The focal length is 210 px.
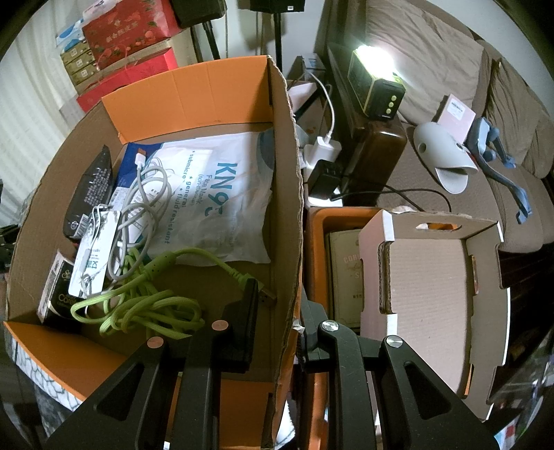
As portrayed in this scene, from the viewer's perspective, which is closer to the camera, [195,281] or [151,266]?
[151,266]

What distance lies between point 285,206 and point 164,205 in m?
0.131

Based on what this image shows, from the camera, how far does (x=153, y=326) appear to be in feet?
0.370

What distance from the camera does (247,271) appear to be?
165 millimetres

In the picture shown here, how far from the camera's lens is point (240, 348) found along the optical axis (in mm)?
71

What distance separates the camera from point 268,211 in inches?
6.81

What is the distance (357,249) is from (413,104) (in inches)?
24.01

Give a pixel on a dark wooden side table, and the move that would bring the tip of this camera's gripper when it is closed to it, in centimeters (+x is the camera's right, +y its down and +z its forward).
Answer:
(374, 145), offset (16.1, -17.0, 16.4)

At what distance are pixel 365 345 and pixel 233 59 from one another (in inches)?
10.51

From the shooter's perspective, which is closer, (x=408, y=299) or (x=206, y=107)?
(x=408, y=299)

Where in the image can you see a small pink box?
(456, 114)

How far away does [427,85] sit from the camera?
16.86 inches

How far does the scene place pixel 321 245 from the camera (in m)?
0.262

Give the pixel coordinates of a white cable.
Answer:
[332,116]

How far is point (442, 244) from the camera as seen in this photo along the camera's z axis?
0.647ft

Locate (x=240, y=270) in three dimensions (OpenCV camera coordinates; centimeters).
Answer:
(-2.5, 3.2, 16.5)

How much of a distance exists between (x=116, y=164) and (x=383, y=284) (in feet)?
1.149

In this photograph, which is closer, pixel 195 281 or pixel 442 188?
pixel 195 281

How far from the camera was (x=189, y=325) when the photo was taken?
0.127 metres

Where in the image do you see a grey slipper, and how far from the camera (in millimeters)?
(446, 162), 386 millimeters

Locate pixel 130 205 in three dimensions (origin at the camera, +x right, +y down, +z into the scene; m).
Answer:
(-0.147, -0.026, 0.184)
